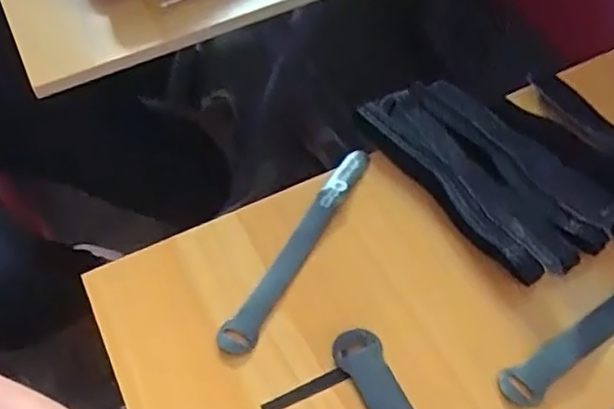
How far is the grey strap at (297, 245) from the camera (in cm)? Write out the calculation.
Edges: (367, 154), (224, 355)
True size ≈ 18.1 cm
Size in pixels = √((367 - 224)² + (355 - 154)²) = 247 px
Focal length ≈ 610 px
Depth = focal length × true size / size in pixels = 610 × 18.1 / 247 = 44.7 cm
